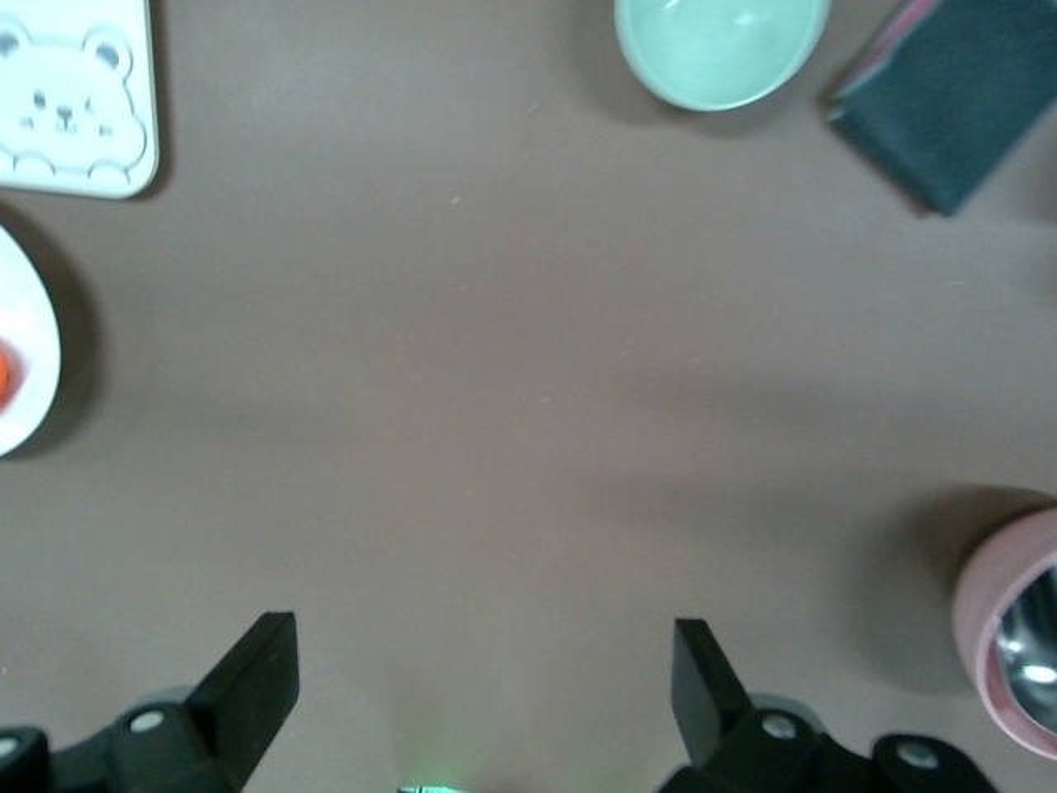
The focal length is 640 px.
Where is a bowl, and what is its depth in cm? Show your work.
Location: (702, 53)
Opposite edges: (625, 55), (808, 55)
Apparent size = 808 - 625 = 183 px
True size ≈ 10.9 cm
Depth = focal length · true size / apparent size = 640 · 10.9 / 183 = 38.1 cm
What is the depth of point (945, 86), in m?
0.411
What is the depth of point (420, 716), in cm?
59.7
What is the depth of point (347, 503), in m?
0.538
